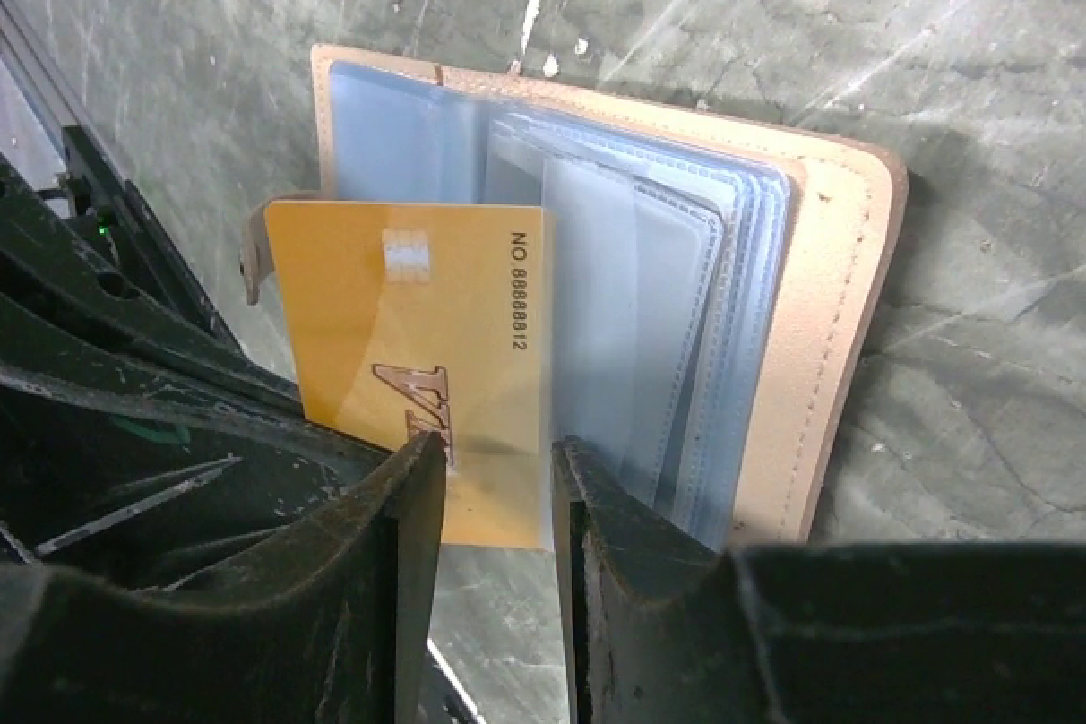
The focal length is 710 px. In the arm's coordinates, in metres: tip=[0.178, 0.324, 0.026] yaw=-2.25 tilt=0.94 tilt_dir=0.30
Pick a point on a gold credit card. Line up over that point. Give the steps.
Gold credit card: pixel (418, 303)
Spot straight below the gripper: (511, 440)
Offset right in the image ≈ -0.008 m
Offset up in the image ≈ 0.032 m
Image right, in the arm's axes = (cos(yaw), sin(yaw)) = (cos(-2.25), sin(-2.25)) = (-0.628, -0.778)
Image up, in the arm's axes = (-sin(yaw), cos(yaw)) = (0.778, -0.628)
Move = offset right × image right + offset up × image up = -0.008 × (-0.628, -0.778) + 0.032 × (0.778, -0.628) = (0.030, -0.014) m
Goal = tip + move = (0.178, 0.324) + (0.030, -0.014) = (0.208, 0.310) m
Length of the move = √(0.030² + (-0.014)²) = 0.033 m
Lined up already (within 0.02 m)? 0.033 ≥ 0.02, so no
